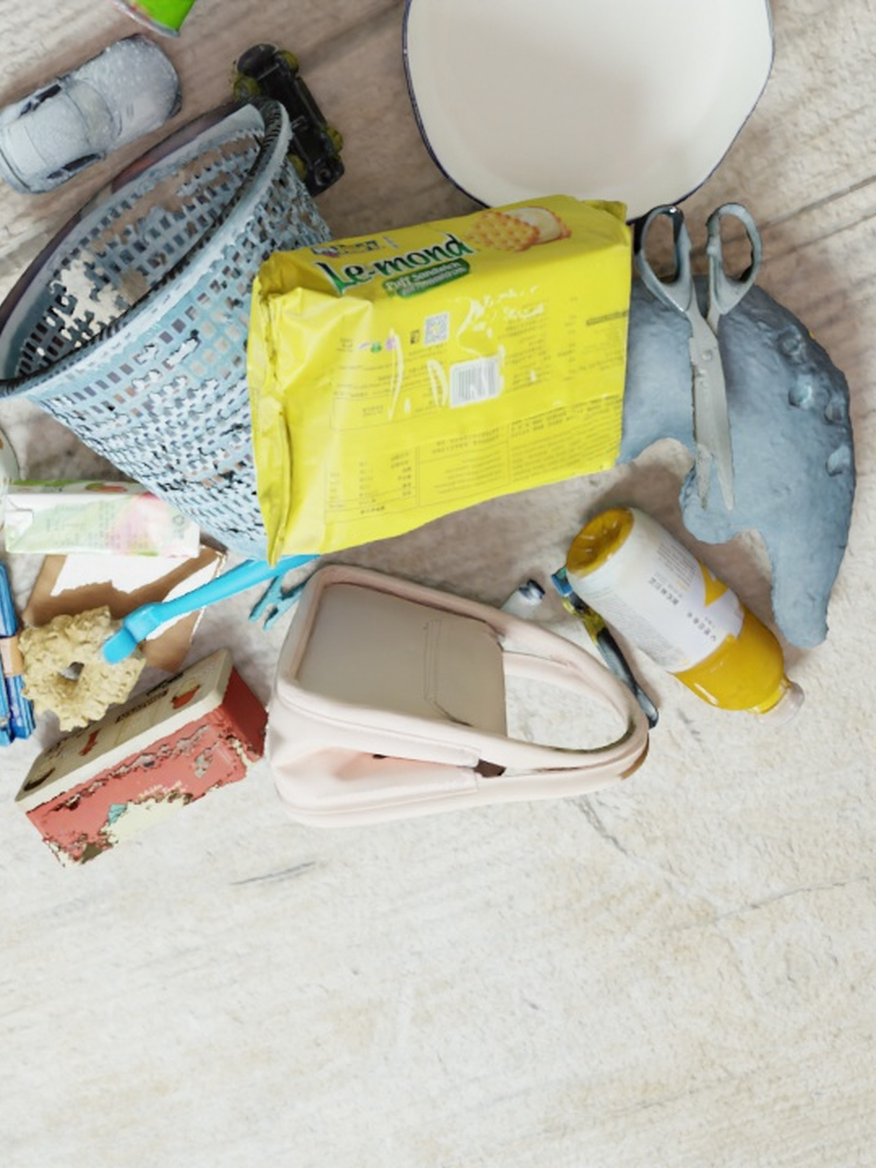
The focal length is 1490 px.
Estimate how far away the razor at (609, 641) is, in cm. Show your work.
Opposite edges: (553, 572), (658, 716)
Physical size across the line of sight ≈ 12.0 cm
Size in the image = sqrt((658 - 553)^2 + (716 - 572)^2) = 178 px
Distance from the camera = focal length * physical size / size in the image = 1490 * 12.0 / 178 = 100.4 cm
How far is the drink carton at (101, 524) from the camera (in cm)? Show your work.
Opposite edges: (4, 521), (198, 526)
Physical size across the line of sight ≈ 12.4 cm
Size in the image = sqrt((198 - 4)^2 + (526 - 521)^2) = 194 px
Distance from the camera = focal length * physical size / size in the image = 1490 * 12.4 / 194 = 95.2 cm
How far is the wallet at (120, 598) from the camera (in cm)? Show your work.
Opposite edges: (22, 613), (201, 613)
Physical size across the line of sight ≈ 12.1 cm
Size in the image = 201 - 22 = 179 px
Distance from the camera = focal length * physical size / size in the image = 1490 * 12.1 / 179 = 100.7 cm
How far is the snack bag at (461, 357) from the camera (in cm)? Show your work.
Opposite edges: (246, 376), (625, 376)
Physical size across the line of sight ≈ 20.0 cm
Size in the image = 625 - 246 = 379 px
Distance from the camera = focal length * physical size / size in the image = 1490 * 20.0 / 379 = 78.6 cm
